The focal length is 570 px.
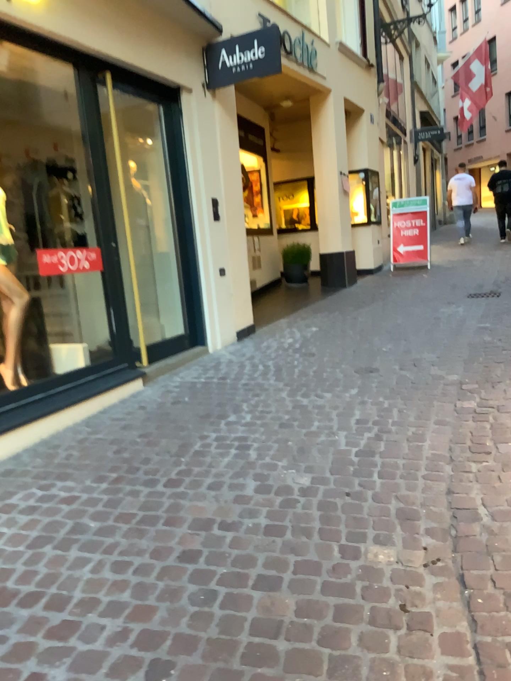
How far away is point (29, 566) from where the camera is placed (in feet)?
6.92

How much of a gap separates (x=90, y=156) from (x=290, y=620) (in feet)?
11.3

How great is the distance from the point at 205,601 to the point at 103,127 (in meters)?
3.36

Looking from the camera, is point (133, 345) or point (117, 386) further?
point (133, 345)

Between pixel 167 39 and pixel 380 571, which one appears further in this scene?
pixel 167 39

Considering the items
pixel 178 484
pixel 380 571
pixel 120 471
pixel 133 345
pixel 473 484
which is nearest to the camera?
pixel 380 571

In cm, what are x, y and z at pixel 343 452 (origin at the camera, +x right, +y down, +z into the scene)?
(45, 61, 288)

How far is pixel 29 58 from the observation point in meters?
3.52

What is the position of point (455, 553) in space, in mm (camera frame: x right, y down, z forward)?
(713, 782, 2014)

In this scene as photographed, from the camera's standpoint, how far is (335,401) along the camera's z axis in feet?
11.8

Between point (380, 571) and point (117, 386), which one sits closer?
point (380, 571)

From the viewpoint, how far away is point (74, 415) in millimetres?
3578

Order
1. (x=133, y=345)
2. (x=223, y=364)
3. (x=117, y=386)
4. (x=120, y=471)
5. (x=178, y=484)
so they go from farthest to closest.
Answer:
1. (x=223, y=364)
2. (x=133, y=345)
3. (x=117, y=386)
4. (x=120, y=471)
5. (x=178, y=484)

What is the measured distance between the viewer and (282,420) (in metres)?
3.36

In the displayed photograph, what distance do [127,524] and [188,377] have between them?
203 centimetres

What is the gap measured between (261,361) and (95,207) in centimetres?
172

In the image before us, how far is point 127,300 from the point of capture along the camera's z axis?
163 inches

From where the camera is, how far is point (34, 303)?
156 inches

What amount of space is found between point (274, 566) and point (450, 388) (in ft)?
6.84

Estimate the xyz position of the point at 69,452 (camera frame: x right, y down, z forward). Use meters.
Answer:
(-1.03, 0.66, 3.16)

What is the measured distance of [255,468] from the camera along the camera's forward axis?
9.12 ft

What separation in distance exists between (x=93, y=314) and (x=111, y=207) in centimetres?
80

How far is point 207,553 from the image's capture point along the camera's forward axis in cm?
212
